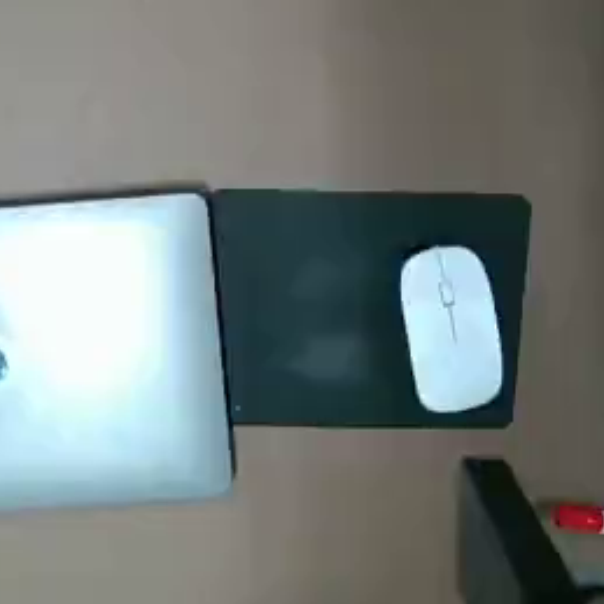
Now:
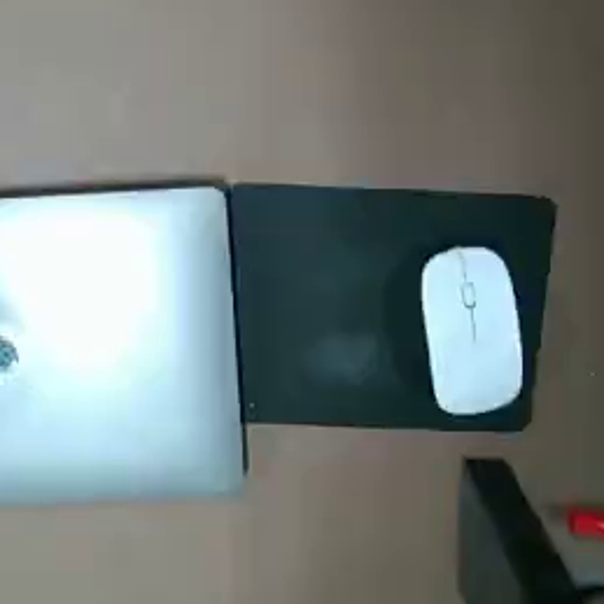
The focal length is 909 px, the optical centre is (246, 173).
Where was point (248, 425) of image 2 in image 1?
[235, 427]
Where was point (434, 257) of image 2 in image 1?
[413, 258]
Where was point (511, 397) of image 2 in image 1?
[492, 394]
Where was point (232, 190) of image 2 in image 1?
[213, 196]
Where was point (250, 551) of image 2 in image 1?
[241, 553]
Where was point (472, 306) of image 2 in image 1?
[450, 305]
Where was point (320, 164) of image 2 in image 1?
[300, 168]
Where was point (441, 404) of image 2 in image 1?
[424, 402]
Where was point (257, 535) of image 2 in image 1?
[248, 537]
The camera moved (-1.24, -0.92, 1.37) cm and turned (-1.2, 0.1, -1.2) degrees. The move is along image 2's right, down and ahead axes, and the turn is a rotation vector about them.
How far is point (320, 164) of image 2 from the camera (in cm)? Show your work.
In image 1: (300, 168)
Lens distortion: small
With the camera's turn undone = (300, 168) rotated by (1.2, -0.1, 1.2) degrees = (299, 150)
Parallax in x = 299 − 320 = -21 px
Pixels from centre = 299 − 246 = 53 px
Depth = (focal length × move right − pixels from centre × move ahead) ÷ parallax = (909 × (-1.24) − 53 × 1.37) ÷ (-21) = (-1127.16 − 72.61) ÷ (-21) = -1199.77 ÷ (-21) = 57.1 cm
